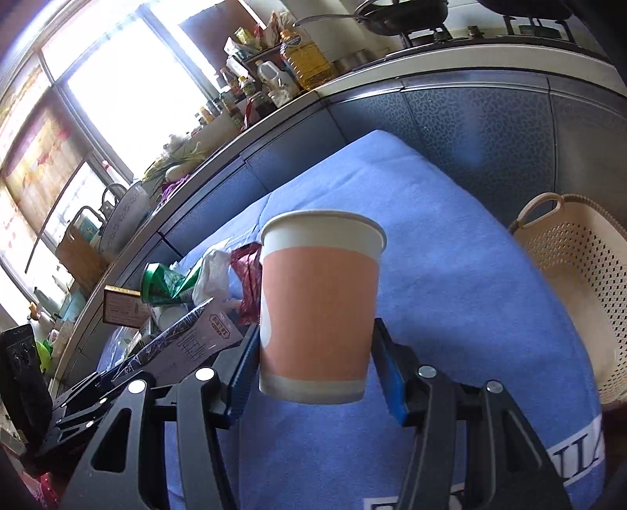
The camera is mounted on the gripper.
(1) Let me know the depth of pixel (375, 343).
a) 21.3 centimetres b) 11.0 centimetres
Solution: b)
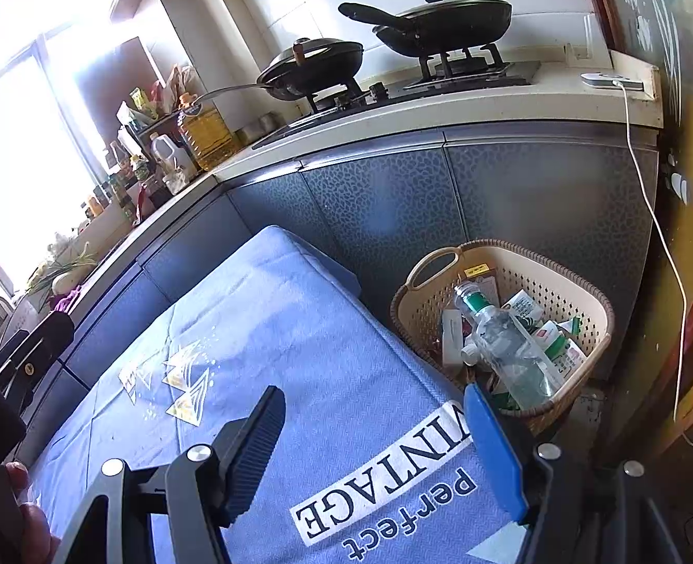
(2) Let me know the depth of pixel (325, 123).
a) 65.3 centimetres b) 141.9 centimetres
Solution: a)
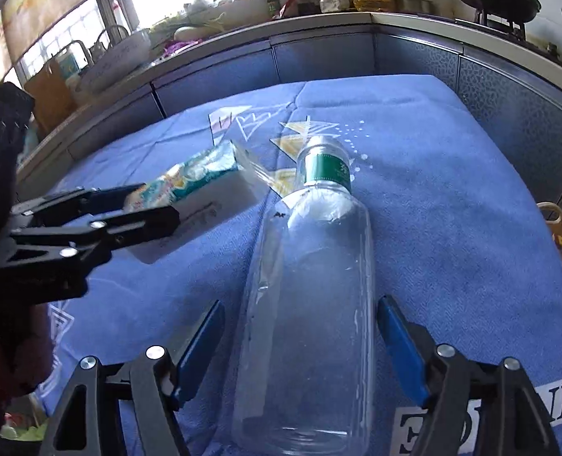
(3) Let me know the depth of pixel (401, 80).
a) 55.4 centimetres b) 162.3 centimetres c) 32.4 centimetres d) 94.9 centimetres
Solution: c)
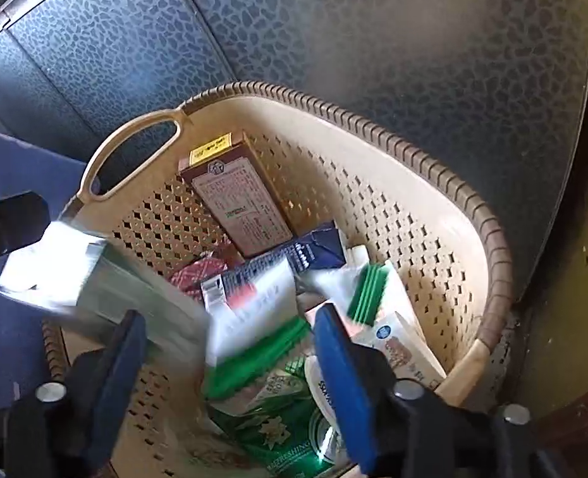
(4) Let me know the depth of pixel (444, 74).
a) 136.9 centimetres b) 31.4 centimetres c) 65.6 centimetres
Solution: b)
